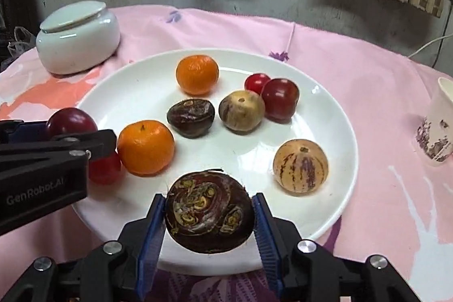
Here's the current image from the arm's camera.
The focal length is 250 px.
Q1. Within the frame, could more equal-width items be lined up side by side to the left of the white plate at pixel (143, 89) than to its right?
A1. No

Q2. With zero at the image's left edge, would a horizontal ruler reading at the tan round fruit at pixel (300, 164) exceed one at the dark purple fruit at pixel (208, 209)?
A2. Yes

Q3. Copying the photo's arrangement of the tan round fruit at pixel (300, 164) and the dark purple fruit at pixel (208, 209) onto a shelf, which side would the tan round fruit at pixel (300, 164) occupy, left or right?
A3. Right

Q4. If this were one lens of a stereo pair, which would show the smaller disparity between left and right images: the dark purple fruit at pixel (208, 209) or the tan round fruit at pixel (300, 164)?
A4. The tan round fruit

